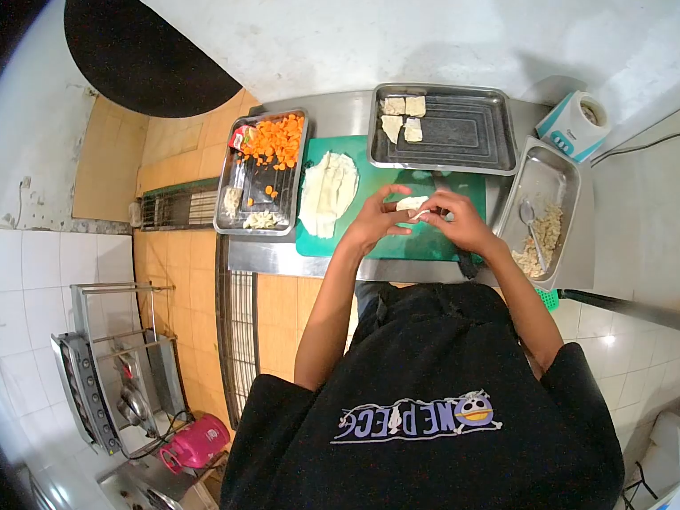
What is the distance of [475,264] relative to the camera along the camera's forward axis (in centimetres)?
52.6

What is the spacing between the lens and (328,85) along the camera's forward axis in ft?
2.011

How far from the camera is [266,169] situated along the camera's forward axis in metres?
0.705

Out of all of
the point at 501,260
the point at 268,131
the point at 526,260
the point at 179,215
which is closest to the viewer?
the point at 501,260

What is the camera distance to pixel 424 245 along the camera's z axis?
1.890 ft

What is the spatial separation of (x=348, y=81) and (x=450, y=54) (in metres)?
0.262

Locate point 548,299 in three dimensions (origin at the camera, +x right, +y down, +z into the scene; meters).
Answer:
(0.975, 0.209, 0.998)

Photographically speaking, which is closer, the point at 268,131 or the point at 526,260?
the point at 526,260

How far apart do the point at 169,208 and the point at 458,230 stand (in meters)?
2.161

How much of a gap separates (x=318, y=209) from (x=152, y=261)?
2.003m

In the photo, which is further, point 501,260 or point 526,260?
point 526,260

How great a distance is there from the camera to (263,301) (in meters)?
1.590

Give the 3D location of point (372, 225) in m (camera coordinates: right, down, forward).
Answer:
(0.053, -0.048, 0.442)

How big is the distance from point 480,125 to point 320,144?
0.401 metres

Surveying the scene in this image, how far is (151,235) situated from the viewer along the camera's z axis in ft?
6.222

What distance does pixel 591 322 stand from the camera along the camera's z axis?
1062 millimetres

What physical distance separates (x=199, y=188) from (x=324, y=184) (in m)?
1.591

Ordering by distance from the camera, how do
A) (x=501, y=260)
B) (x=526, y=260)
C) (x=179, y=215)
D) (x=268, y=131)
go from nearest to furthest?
(x=501, y=260), (x=526, y=260), (x=268, y=131), (x=179, y=215)

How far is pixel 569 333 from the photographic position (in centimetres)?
110.9

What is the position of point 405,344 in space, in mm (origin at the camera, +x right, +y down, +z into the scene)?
(83, 116, 331)

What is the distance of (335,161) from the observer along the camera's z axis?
63.5cm

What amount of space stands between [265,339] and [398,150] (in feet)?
4.542

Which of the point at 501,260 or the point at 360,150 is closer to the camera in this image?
the point at 501,260
